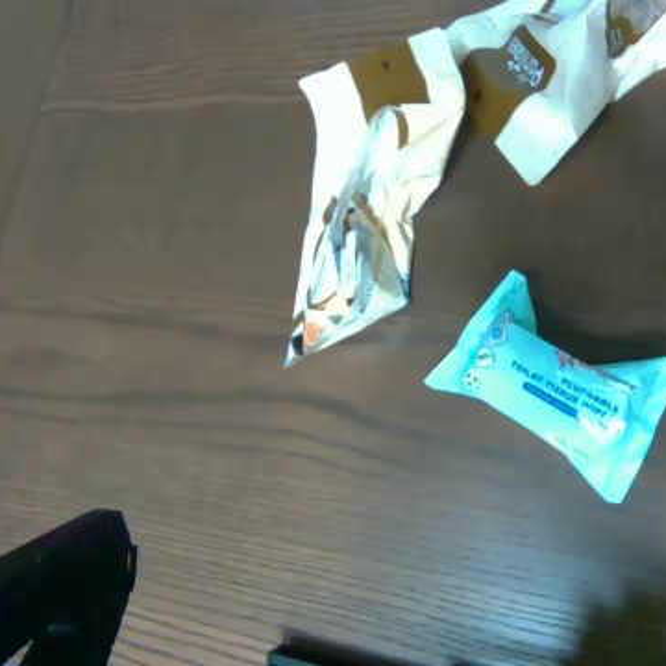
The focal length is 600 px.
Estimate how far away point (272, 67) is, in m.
0.49
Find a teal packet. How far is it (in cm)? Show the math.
Pixel: (585, 406)
Edges: (472, 319), (653, 435)
Size in pixels = sqrt((653 - 472)**2 + (435 - 319)**2) = 215 px
True size ~ 11.7 cm
Distance from the camera = focal length * true size / size in pixels = 600 * 11.7 / 215 = 32.7 cm
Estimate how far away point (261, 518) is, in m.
0.40
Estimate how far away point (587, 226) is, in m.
0.38
